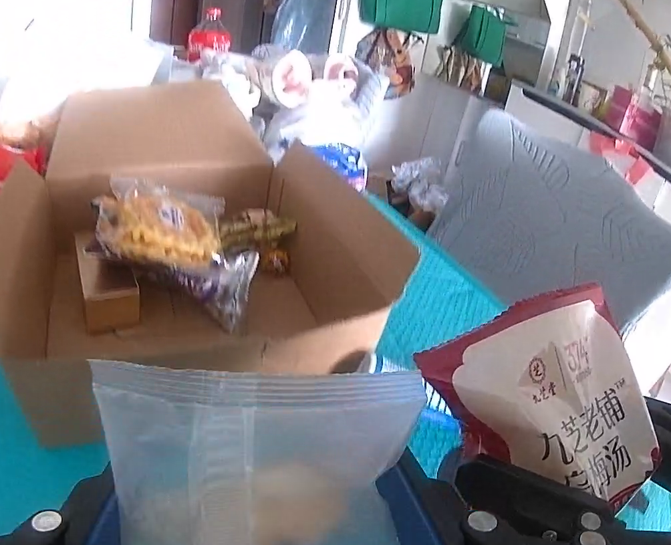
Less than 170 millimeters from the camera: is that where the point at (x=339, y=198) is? No.
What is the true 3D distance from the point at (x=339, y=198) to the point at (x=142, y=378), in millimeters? 260 millimeters.
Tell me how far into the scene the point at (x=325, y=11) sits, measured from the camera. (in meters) 1.820 meters.
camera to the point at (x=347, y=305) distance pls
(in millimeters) 312 millimeters.
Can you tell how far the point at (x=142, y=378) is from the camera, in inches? 3.5 inches.
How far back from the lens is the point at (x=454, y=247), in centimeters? 71.4 centimeters.
